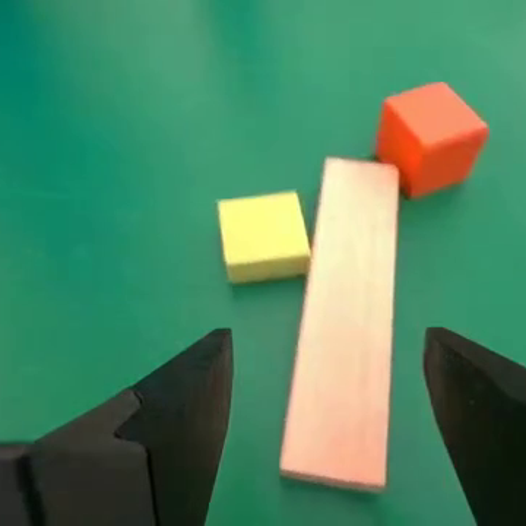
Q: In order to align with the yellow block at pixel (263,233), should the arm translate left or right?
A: Hmm, left.
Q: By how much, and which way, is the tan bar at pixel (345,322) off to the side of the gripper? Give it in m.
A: Roughly 0.011 metres to the right.
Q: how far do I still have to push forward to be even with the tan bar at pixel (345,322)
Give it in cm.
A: Still 4.3 centimetres.
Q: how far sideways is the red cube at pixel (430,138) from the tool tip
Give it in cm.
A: 4.4 centimetres to the right, approximately.
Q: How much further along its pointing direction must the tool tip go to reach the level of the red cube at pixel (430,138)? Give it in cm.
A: About 8.1 centimetres along the axis.
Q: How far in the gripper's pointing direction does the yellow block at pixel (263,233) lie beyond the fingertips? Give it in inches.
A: Something like 2.6 inches.
